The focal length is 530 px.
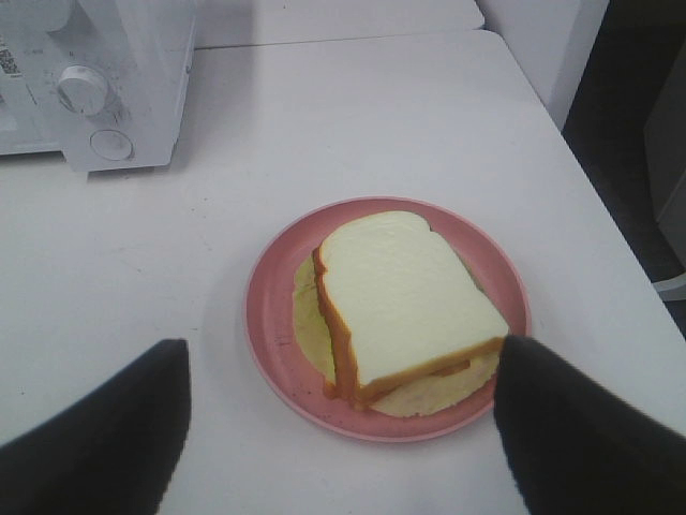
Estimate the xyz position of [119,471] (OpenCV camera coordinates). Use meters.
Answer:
(-0.035, 0.037, 0.085)

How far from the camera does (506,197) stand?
1.666 ft

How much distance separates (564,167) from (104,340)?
446 millimetres

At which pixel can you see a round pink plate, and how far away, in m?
[272, 323], 0.411 m

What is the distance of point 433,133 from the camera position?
57.4cm

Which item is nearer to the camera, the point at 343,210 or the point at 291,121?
the point at 343,210

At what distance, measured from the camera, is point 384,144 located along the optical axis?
1.848ft

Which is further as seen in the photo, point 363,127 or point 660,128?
point 660,128

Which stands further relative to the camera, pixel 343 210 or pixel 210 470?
pixel 343 210

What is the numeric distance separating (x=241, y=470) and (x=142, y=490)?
0.904 feet

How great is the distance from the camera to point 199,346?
1.338ft

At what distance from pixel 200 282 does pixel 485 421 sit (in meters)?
0.246

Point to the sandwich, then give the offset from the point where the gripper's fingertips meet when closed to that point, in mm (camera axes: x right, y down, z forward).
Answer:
(401, 307), offset (40, 17, 244)

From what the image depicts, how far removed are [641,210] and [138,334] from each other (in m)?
1.400

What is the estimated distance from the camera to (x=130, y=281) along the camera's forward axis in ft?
1.478

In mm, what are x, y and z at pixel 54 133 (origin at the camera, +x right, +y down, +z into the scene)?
(-256, -92, 481)

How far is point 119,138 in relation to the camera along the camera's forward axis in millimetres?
491

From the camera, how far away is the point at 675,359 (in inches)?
15.56

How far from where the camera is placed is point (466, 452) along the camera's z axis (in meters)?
0.351
